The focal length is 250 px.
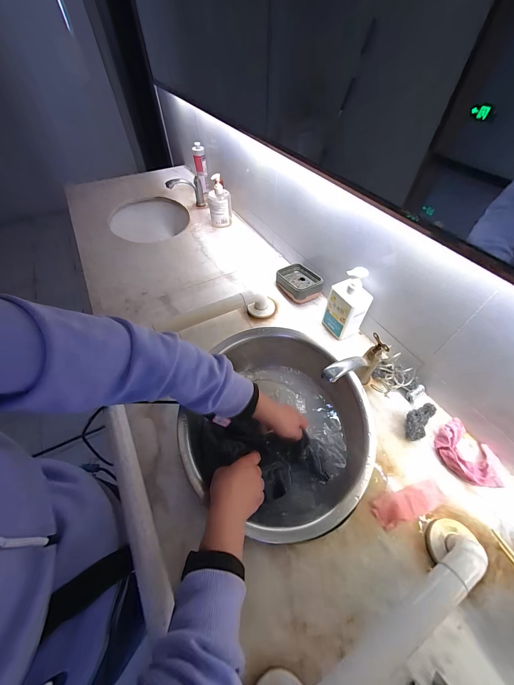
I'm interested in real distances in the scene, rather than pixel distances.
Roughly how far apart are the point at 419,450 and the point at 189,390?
44.3 centimetres

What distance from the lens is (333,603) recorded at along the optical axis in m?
0.36

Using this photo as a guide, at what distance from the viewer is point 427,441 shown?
484 millimetres

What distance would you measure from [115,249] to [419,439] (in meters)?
1.06

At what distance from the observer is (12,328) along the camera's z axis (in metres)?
0.20

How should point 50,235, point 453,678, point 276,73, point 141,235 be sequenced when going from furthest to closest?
point 50,235, point 141,235, point 276,73, point 453,678

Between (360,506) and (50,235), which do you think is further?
(50,235)

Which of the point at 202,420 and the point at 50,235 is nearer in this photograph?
the point at 202,420

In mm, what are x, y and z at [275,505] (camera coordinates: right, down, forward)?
(32, 286, 443)

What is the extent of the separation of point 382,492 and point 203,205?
120.8 centimetres

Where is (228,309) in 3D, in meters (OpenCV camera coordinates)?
(-0.070, -0.084, 0.633)

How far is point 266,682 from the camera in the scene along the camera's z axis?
31.4 centimetres

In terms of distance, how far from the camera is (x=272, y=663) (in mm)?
325

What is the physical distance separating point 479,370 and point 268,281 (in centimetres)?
55.9

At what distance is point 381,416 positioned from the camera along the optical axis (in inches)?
20.25

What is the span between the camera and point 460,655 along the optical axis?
0.33 m

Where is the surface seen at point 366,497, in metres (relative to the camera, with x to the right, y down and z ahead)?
(0.190, 0.268, 0.435)

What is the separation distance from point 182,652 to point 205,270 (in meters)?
0.79

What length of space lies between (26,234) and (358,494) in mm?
1787

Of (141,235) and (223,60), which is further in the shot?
(141,235)

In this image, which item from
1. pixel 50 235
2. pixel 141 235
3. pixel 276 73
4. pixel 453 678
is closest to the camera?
pixel 453 678

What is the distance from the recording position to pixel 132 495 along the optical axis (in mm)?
376

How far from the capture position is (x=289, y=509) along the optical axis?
446mm
